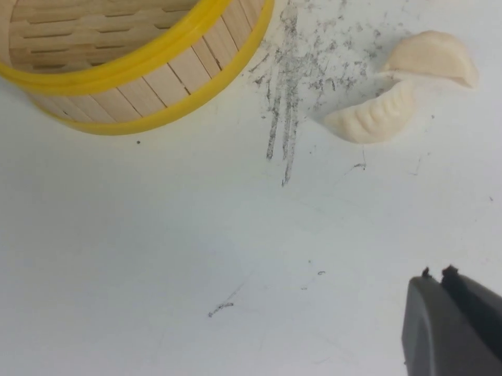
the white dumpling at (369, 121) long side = 5 centimetres.
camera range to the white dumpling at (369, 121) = 28 centimetres.
